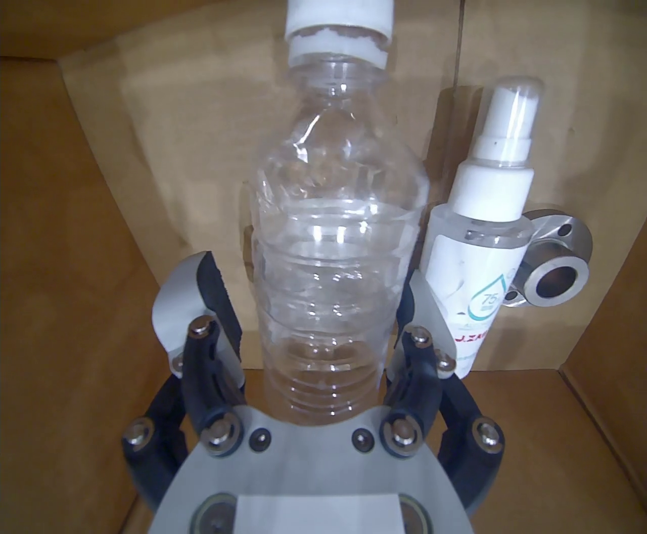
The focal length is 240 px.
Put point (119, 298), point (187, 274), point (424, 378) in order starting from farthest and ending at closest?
point (119, 298), point (187, 274), point (424, 378)

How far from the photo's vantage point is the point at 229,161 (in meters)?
0.124

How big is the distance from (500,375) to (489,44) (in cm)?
21.0

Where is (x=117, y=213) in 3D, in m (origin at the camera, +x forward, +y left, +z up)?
(0.144, 0.122, 0.035)

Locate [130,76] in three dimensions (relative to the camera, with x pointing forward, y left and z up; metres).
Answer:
(0.106, 0.087, 0.091)

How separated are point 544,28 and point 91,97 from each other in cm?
20.9

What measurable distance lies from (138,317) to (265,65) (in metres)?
0.167

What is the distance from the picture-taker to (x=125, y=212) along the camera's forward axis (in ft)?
0.477

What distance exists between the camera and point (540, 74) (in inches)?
3.64

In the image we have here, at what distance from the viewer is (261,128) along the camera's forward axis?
0.115 meters

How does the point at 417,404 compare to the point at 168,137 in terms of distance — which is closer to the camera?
the point at 417,404

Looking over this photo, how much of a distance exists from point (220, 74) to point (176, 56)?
2.1 cm

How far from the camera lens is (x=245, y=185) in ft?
0.430

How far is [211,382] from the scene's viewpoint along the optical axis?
0.072 metres

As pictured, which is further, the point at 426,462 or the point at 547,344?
the point at 547,344

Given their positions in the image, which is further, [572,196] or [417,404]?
[572,196]

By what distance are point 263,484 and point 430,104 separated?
14.7 cm

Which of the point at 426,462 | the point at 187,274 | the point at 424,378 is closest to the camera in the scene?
the point at 426,462

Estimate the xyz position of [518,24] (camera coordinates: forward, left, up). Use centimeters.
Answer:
(8.4, -8.2, 9.8)

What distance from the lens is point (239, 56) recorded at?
99mm

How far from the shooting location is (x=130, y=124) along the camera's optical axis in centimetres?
11.8

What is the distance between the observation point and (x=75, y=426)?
0.377 feet

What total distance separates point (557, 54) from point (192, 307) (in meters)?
0.184
